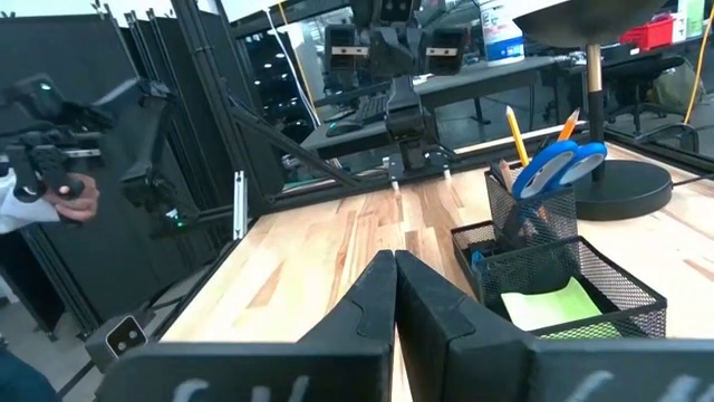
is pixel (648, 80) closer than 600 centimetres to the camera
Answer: Yes
